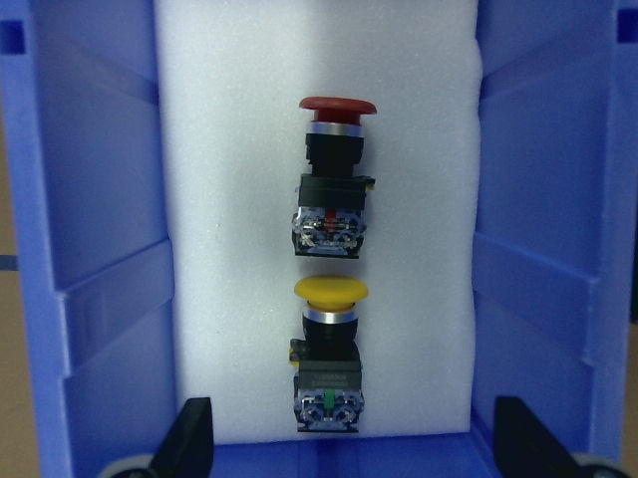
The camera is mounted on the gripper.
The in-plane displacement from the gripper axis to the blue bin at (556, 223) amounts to 0.077 meters to the right and 0.062 meters up.
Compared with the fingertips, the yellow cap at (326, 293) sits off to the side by 0.011 meters to the left.
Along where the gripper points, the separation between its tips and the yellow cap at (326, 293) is 0.076 meters.
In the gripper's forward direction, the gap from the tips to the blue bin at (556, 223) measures 0.024 meters.
